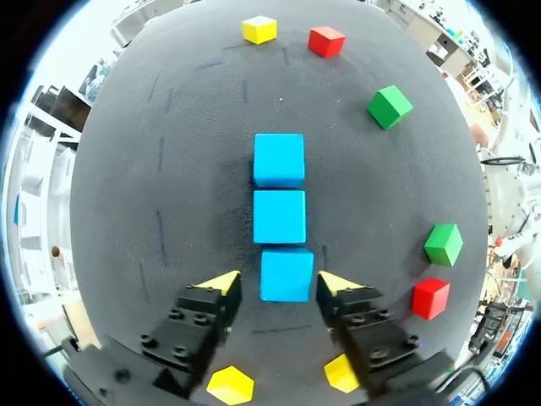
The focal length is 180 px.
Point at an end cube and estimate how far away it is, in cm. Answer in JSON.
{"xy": [286, 274], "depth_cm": 9.5}
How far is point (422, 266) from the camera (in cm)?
12.7
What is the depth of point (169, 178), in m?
0.131
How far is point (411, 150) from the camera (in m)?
0.139
